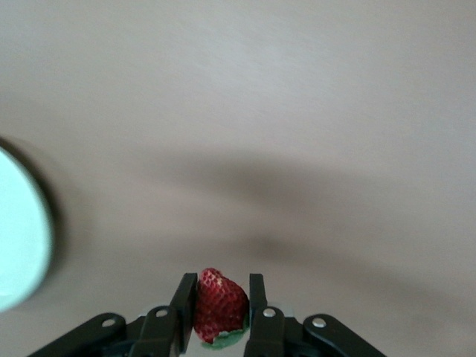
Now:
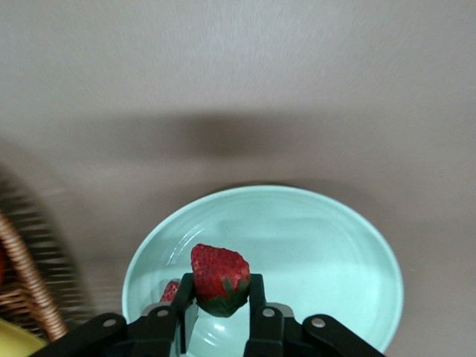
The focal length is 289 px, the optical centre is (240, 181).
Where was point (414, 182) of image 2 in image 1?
[84, 160]
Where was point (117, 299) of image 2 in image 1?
out of view
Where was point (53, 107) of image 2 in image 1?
out of view
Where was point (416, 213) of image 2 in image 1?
[87, 185]
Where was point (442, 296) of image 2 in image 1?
[111, 260]
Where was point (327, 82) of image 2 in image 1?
[24, 73]
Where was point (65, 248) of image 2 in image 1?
out of view
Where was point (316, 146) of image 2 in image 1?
[17, 115]
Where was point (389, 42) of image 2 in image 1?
[63, 57]
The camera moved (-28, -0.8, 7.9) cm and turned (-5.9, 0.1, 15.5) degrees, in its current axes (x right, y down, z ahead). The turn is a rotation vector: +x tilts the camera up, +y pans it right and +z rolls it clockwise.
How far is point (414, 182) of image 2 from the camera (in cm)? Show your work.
Same point in image 1: (84, 160)
Lens distortion: small
With the camera's turn undone = (84, 160) rotated by (5.9, -0.1, -15.5) degrees = (79, 173)
Disparity in x = 79 - 414 = -335 px
Pixels from centre = 79 - 240 = -161 px
Depth = (focal length × move right - pixels from centre × move ahead) / disparity = (289 × (-28) - (-161) × 7.9) / (-335) = (-8092 - (-1271.9)) / (-335) = -6820.1 / (-335) = 20.4 cm
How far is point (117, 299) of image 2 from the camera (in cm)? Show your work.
Same point in image 1: out of view, so can't triangulate
Depth ≈ 23.3 cm
